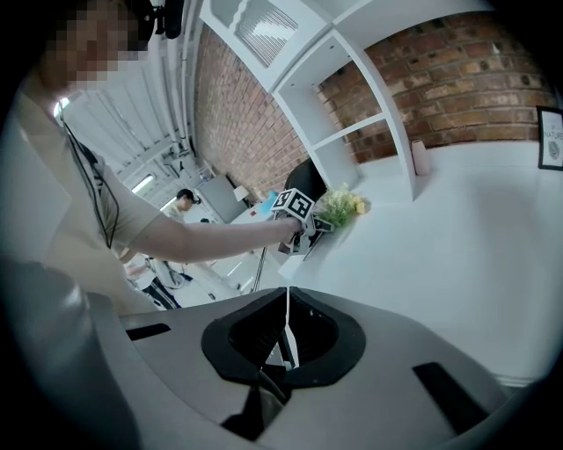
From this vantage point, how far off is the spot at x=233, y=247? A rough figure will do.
The estimated depth of the spot at x=233, y=247 from the camera is 25cm.
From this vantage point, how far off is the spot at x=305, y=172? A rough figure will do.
The estimated depth of the spot at x=305, y=172 from the camera is 47cm.
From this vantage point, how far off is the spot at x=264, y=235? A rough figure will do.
The estimated depth of the spot at x=264, y=235 from the camera is 29cm.
